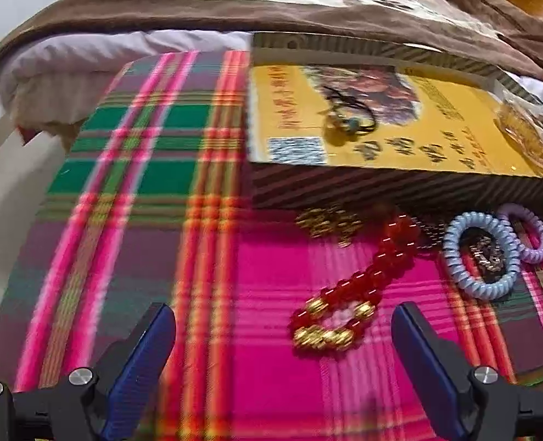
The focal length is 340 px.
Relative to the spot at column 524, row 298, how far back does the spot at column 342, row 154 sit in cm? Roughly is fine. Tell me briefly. 7 centimetres behind.
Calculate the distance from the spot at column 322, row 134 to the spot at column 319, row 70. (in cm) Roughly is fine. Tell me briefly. About 13 centimetres apart.
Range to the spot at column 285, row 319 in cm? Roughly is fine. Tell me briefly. That's 15 centimetres.
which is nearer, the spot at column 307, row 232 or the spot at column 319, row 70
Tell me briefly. Looks like the spot at column 307, row 232.
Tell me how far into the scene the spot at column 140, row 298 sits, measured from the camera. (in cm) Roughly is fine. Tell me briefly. Close to 15 centimetres.
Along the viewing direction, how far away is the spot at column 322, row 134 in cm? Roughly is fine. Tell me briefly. Roughly 25 centimetres.
